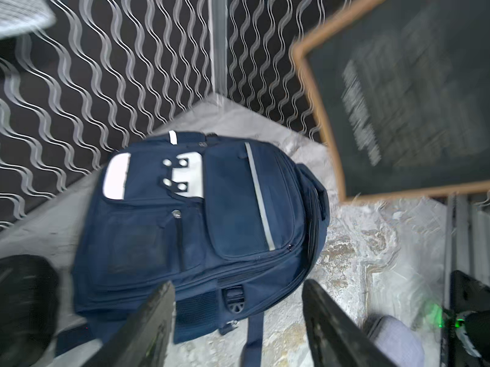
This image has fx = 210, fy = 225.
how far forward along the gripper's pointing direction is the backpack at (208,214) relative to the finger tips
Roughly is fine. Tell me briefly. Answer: Estimated 237 mm.
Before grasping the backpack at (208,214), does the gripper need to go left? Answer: Yes.
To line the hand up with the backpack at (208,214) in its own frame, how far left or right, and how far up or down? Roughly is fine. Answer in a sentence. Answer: It's 59 mm to the left and 133 mm down in the gripper's frame.
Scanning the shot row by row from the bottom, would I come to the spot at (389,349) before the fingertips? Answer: Yes.
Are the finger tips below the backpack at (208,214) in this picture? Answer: Yes.
